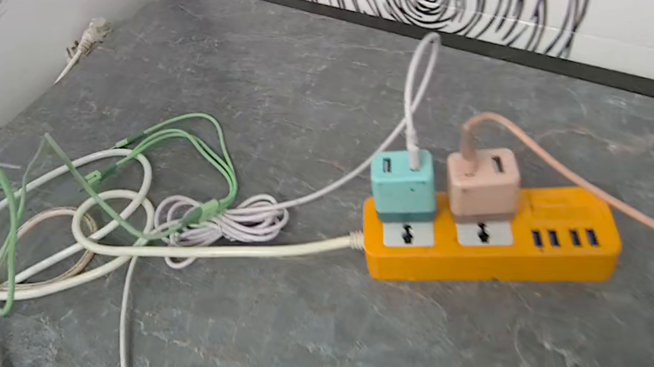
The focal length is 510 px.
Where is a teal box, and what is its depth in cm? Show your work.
Location: (401, 187)
Endpoints: (399, 151), (406, 221)
Apparent size = sqrt((406 - 399)**2 + (221 - 151)**2) = 70 px
True size ~ 4.7 cm
Distance from the camera = focal length * true size / apparent size = 510 * 4.7 / 70 = 34.2 cm
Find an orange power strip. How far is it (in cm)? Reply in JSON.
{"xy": [563, 238], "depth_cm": 32.6}
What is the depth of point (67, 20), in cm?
73.2
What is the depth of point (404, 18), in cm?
59.5
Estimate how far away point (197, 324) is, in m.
0.39
